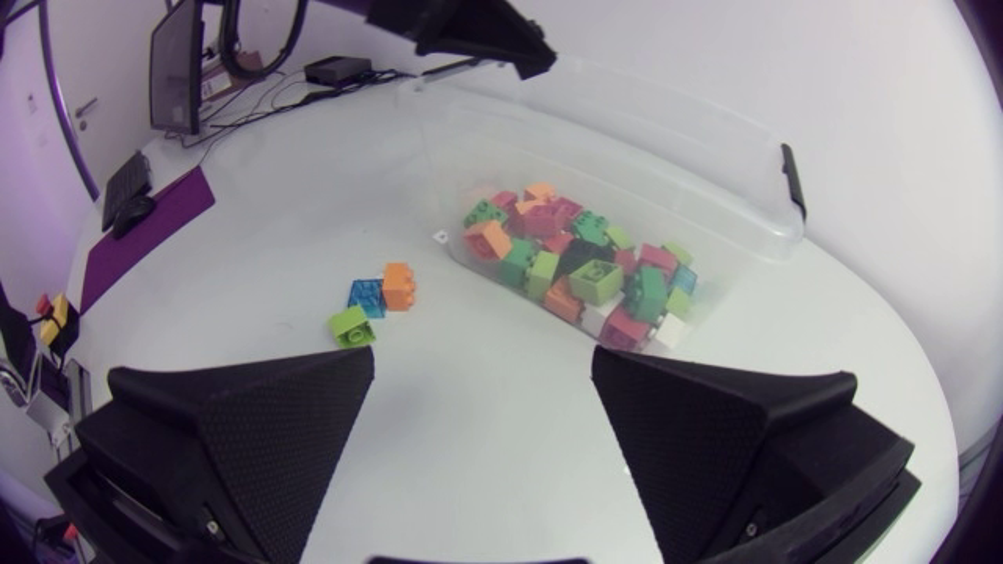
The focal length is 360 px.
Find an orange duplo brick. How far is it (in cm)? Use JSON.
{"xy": [398, 276], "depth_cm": 30.5}
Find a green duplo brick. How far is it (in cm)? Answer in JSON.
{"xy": [597, 279], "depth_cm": 24.1}
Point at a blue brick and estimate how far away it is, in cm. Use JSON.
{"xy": [367, 289], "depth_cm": 31.1}
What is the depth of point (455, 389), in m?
0.26
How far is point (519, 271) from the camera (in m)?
0.30
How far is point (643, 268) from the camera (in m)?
0.21
